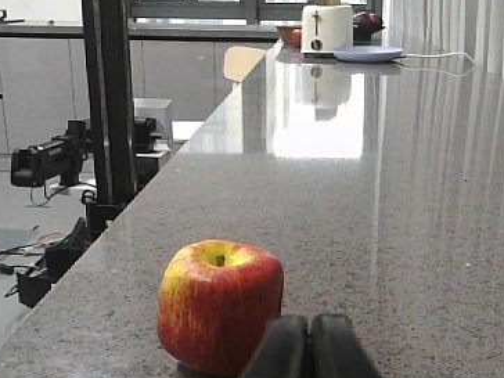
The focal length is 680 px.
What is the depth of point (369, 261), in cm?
55.3
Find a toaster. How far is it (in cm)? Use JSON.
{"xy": [326, 27], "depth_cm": 219.6}
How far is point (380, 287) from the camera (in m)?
0.502
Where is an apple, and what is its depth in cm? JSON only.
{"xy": [218, 306], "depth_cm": 35.3}
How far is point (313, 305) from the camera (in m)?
0.472
